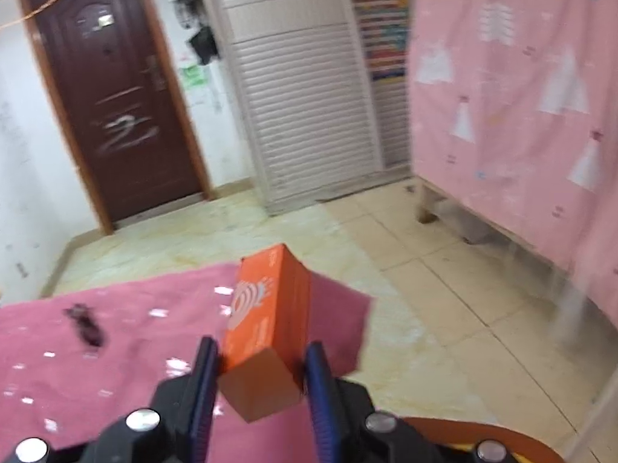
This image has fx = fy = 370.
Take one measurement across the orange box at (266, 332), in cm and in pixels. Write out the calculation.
Physical span ~ 2.8 cm
Edges: (228, 329), (307, 336)
Apparent span = sqrt((307 - 228)**2 + (336 - 329)**2) = 79 px
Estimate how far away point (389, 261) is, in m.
1.550
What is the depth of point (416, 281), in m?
1.390
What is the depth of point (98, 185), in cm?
252.6
